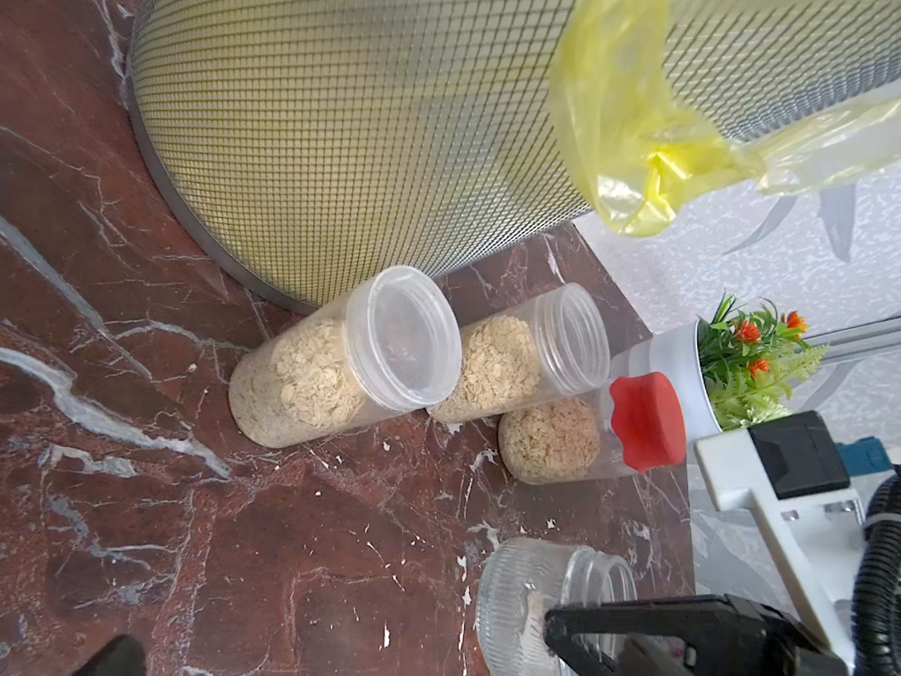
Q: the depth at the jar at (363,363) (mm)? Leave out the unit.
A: 176
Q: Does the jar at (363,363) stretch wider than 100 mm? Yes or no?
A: No.
